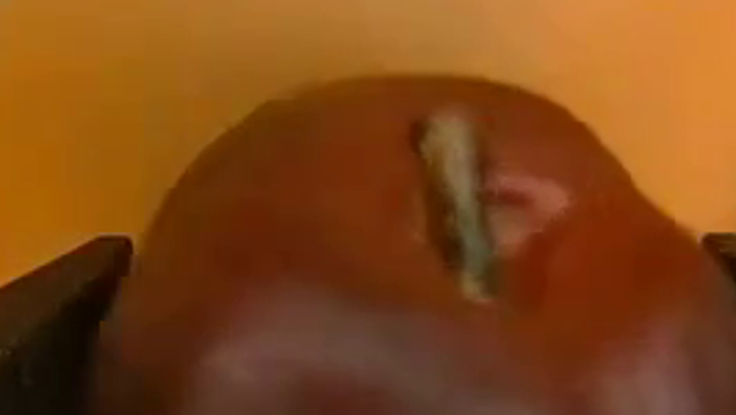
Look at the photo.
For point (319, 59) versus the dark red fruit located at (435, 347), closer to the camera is the dark red fruit located at (435, 347).
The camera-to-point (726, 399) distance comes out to 3.2 in.
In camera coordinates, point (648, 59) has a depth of 4.6 in.
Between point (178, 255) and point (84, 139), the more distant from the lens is point (84, 139).
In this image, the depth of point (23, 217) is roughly 4.2 in.
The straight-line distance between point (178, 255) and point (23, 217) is 1.4 in.
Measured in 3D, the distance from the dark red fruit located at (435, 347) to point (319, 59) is 1.8 in.
